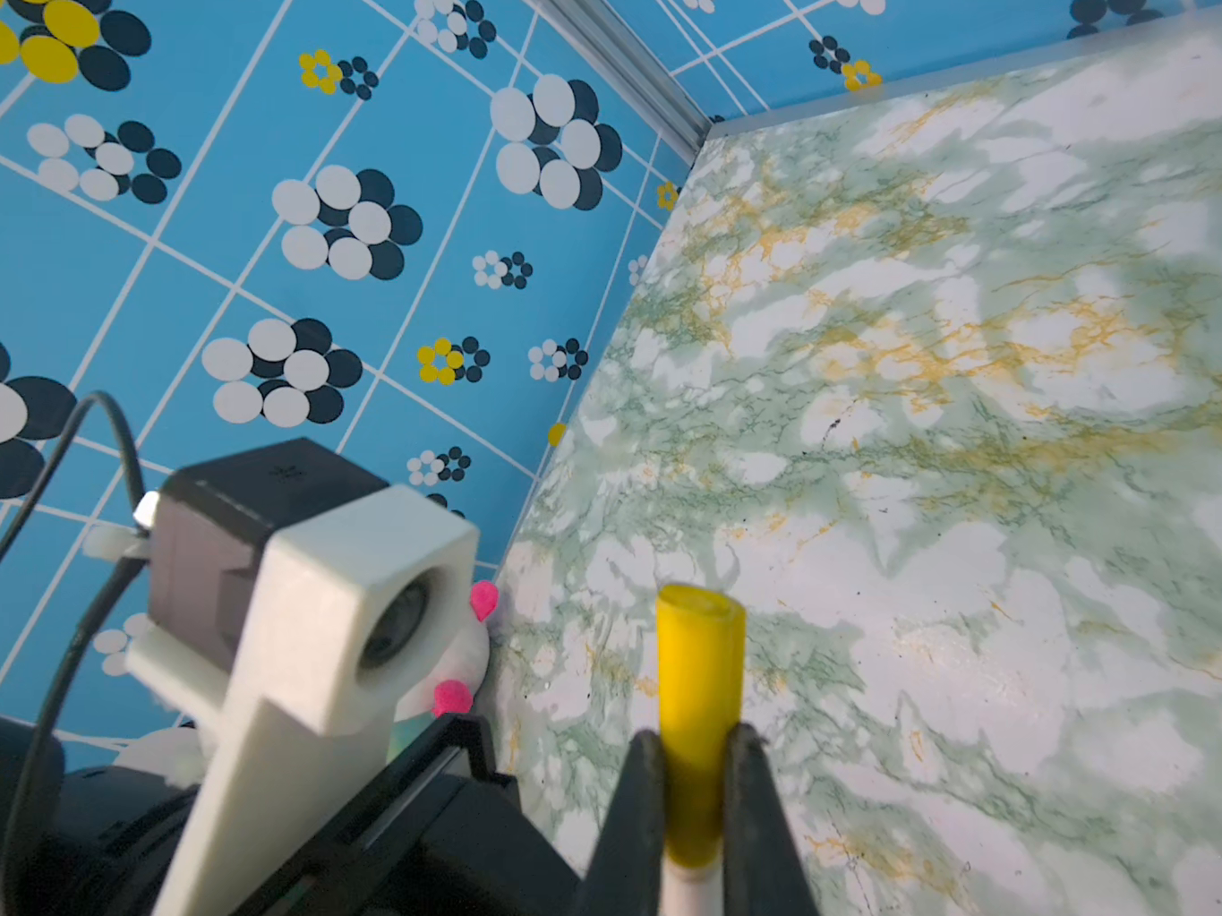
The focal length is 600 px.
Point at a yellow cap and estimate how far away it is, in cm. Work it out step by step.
Location: (702, 621)
Endpoints: (660, 725), (735, 725)
Size in the image = 735 - 660 = 75 px
Actual size ≈ 1.0 cm
Depth = focal length × actual size / size in the image = 600 × 1.0 / 75 = 8.0 cm
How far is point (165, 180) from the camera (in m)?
0.470
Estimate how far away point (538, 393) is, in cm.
69.1
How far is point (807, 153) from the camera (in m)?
0.523
